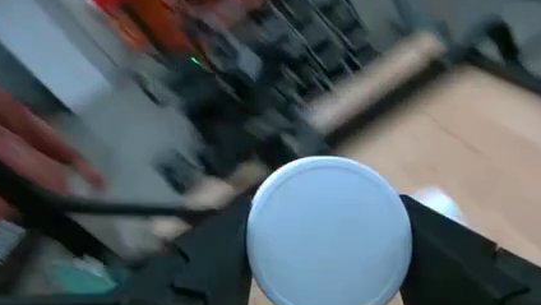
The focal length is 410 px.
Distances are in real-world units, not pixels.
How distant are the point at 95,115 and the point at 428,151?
14.829ft

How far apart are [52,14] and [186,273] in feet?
15.905

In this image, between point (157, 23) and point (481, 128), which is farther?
point (157, 23)

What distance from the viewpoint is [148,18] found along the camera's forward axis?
2377 mm

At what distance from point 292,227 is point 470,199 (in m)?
0.479

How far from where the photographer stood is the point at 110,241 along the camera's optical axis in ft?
2.563

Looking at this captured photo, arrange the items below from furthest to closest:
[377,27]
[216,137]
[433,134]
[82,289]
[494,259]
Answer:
[377,27] > [433,134] > [216,137] > [82,289] > [494,259]

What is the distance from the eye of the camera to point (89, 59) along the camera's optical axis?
4383mm

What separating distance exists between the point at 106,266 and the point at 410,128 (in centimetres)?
58.0

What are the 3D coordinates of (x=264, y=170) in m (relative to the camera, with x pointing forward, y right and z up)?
(0.777, -0.011, -0.033)

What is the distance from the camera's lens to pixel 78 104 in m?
4.526

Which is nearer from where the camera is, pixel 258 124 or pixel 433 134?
pixel 258 124

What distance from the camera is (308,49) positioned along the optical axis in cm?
229.2

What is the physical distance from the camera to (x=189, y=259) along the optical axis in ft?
0.230

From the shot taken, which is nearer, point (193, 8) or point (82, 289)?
point (82, 289)

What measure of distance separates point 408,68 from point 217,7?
66.19 inches

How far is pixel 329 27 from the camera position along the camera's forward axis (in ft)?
7.354

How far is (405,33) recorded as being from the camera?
102.20 inches

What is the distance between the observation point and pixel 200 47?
7.543 ft

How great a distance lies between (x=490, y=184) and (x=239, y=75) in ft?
1.308

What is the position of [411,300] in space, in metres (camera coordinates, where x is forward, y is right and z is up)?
(0.091, 0.031, -0.033)

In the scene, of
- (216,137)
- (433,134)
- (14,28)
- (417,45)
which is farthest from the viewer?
(14,28)

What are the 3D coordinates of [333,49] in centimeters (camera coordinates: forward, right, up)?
(227.7, 35.1, 57.6)
